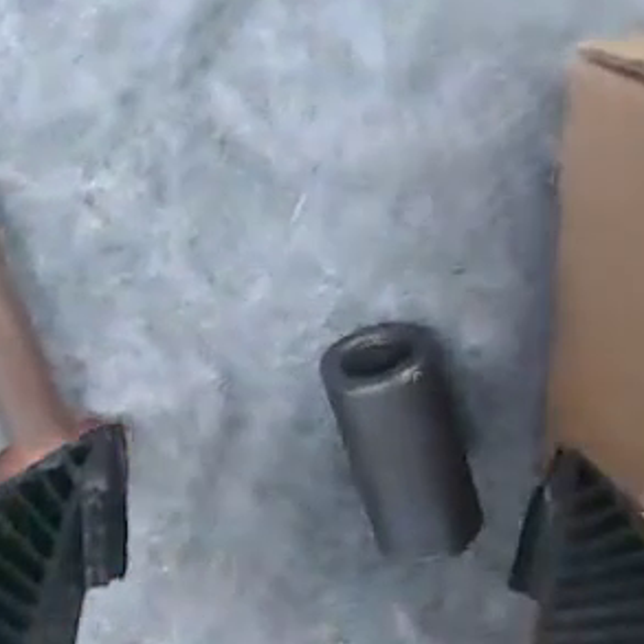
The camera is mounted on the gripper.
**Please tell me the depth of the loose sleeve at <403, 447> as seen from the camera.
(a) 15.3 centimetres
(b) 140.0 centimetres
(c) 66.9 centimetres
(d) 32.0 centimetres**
(a) 15.3 centimetres

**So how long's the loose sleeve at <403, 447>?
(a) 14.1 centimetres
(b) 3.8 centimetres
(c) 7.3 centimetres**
(b) 3.8 centimetres

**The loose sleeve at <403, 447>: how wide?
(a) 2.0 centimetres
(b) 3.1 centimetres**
(a) 2.0 centimetres

